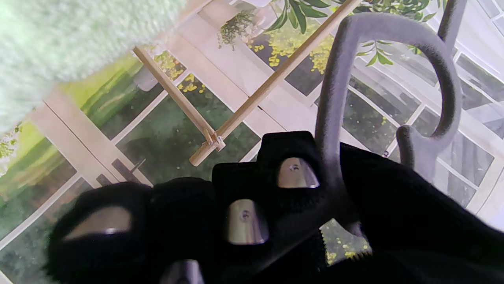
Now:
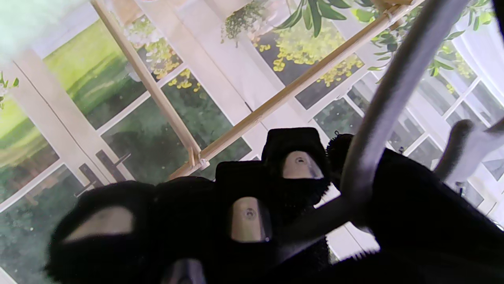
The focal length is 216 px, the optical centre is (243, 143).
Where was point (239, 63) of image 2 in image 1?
[238, 63]
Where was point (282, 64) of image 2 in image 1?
[277, 59]
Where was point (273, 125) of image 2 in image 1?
[278, 113]
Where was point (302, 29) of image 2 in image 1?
[290, 28]
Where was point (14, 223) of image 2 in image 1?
[34, 243]
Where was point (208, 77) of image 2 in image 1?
[211, 78]
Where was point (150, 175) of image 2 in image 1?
[166, 177]
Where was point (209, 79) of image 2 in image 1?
[212, 80]
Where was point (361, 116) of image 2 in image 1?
[358, 96]
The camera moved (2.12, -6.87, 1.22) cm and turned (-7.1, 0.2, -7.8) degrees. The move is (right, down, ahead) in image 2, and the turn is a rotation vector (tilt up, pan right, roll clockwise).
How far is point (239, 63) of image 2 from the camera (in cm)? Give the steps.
In image 1: (238, 63)
Lens distortion: small
With the camera's turn undone = (238, 63) rotated by (7.1, -0.2, 7.8) degrees = (250, 31)
Shift in y = 31 − 63 = -32 px
Pixels from centre = 31 − 143 = -112 px
Depth = (focal length × move down − pixels from centre × move ahead) ÷ shift = (216 × (-6.87) − (-112) × 1.22) ÷ (-32) = (-1483.92 − (-136.64)) ÷ (-32) = -1347.28 ÷ (-32) = 42.1 cm
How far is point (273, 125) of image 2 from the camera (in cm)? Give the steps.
In image 1: (278, 113)
Lens distortion: small
With the camera's turn undone = (278, 113) rotated by (7.1, -0.2, 7.8) degrees = (284, 90)
Shift in y = 90 − 125 = -35 px
Pixels from centre = 90 − 143 = -53 px
Depth = (focal length × move down − pixels from centre × move ahead) ÷ shift = (216 × (-6.87) − (-53) × 1.22) ÷ (-35) = (-1483.92 − (-64.66)) ÷ (-35) = -1419.26 ÷ (-35) = 40.6 cm
